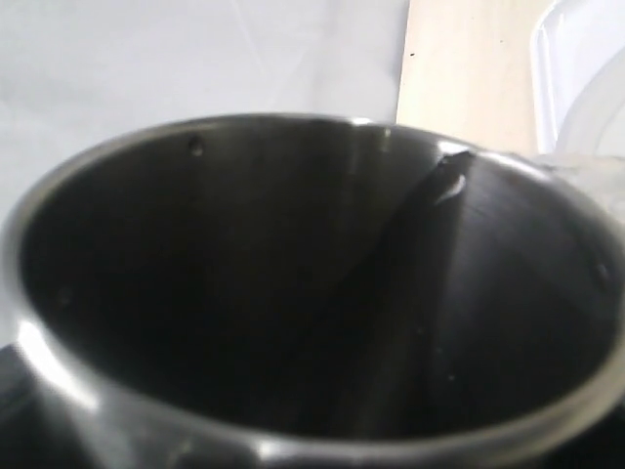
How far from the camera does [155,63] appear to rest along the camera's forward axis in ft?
1.578

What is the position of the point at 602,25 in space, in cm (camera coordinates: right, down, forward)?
(20.4, -13.1, 34.0)

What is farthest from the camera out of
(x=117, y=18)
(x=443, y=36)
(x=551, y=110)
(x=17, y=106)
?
(x=443, y=36)

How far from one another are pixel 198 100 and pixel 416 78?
10.33 inches

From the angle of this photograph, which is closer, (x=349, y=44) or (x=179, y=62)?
(x=179, y=62)

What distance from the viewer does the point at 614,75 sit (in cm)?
31.8

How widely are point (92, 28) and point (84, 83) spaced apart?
6.1 centimetres

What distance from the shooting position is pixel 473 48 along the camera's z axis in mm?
487

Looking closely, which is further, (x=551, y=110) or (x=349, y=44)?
(x=349, y=44)

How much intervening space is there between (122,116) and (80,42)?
0.082 metres

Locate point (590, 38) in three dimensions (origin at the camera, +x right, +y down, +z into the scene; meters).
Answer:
(0.200, -0.124, 0.347)

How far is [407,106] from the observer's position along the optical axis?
0.574m

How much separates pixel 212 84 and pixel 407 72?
0.822ft

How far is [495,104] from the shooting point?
16.72 inches

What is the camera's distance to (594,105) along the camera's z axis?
0.325 metres

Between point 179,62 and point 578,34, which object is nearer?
point 578,34

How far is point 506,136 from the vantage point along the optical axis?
397 mm

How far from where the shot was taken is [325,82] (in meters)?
0.571

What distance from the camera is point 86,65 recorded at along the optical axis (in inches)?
17.69

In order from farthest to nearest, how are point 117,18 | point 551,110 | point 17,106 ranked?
point 117,18 → point 17,106 → point 551,110

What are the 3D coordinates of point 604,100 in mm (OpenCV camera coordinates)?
(193, -74, 319)

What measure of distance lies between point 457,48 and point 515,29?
8.5 centimetres

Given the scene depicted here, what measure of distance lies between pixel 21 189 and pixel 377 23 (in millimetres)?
471
